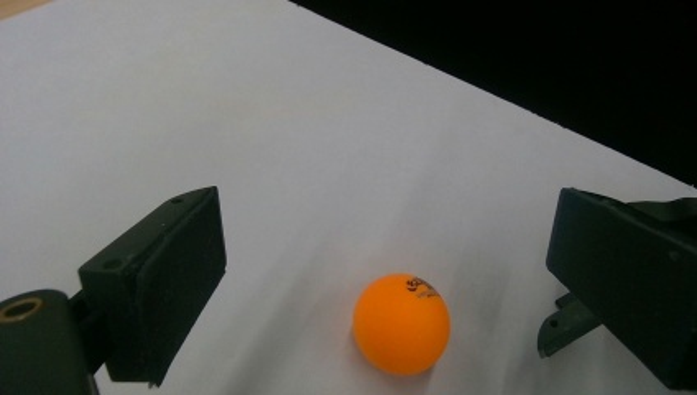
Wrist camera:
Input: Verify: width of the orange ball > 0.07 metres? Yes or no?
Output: no
